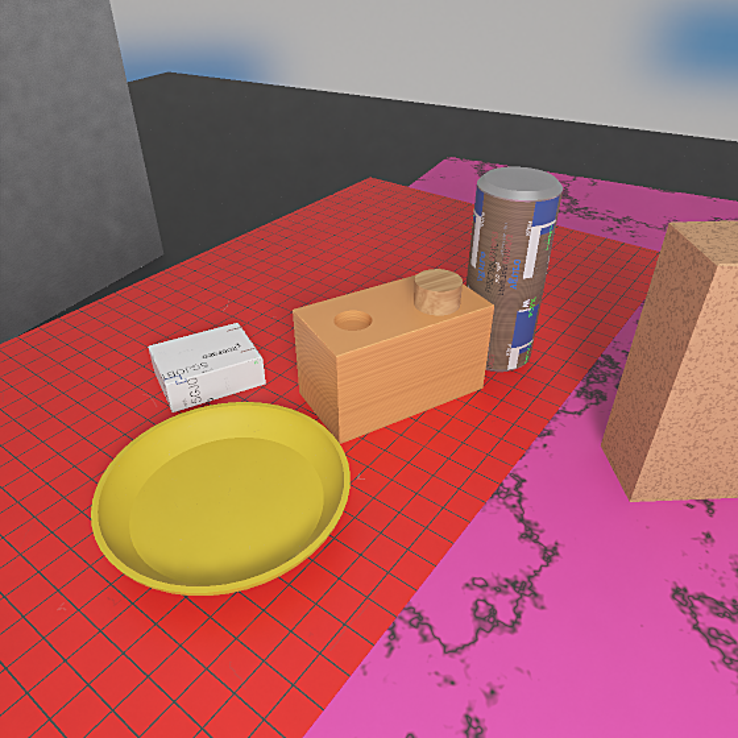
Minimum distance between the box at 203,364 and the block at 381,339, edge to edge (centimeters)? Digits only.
2.6
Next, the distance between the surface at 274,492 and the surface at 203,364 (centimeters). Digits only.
11.4
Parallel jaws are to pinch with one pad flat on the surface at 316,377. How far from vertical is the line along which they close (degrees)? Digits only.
90
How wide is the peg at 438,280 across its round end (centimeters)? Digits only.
3.0
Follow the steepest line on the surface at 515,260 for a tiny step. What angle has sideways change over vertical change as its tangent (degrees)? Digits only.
0
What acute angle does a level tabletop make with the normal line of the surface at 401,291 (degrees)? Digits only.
90
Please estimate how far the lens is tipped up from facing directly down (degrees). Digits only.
54
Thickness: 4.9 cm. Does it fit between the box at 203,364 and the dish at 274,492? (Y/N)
N
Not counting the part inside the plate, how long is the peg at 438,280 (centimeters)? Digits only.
1.7
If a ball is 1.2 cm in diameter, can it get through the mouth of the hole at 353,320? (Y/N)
Y
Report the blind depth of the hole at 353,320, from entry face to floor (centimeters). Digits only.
0.7
